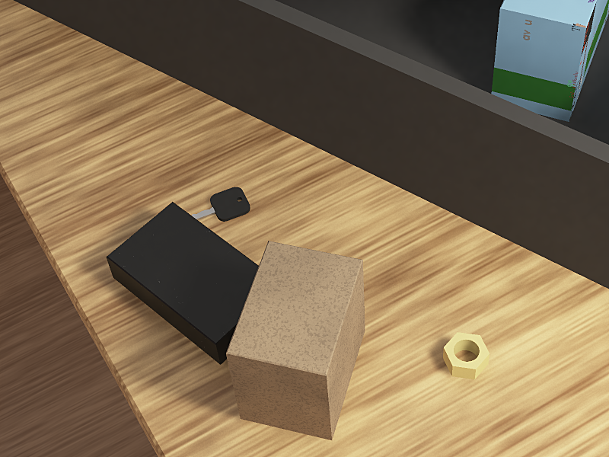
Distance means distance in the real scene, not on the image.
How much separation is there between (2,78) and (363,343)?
38.6 centimetres

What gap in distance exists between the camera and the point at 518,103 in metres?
0.879

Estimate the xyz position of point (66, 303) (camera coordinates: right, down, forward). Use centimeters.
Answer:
(-36.9, 11.6, 179.8)

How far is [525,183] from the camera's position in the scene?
0.758 metres

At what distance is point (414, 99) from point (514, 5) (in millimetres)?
113

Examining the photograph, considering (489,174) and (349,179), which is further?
(349,179)

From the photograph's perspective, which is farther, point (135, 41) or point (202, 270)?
point (135, 41)

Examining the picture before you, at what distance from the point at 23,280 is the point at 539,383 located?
4.052 ft

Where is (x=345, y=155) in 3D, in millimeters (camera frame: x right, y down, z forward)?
(31, -54, 861)

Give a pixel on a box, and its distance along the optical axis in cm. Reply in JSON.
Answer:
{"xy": [298, 340], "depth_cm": 67.9}

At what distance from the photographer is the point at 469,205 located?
0.813 meters

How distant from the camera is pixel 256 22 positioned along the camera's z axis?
31.86 inches

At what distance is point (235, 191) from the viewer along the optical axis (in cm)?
85.2

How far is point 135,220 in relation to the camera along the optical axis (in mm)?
845

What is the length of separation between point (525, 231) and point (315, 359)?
206 mm

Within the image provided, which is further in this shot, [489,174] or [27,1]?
[27,1]

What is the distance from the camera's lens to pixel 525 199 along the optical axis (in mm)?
771

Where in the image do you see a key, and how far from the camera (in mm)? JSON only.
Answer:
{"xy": [227, 205], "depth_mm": 845}

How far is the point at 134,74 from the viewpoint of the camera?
935mm
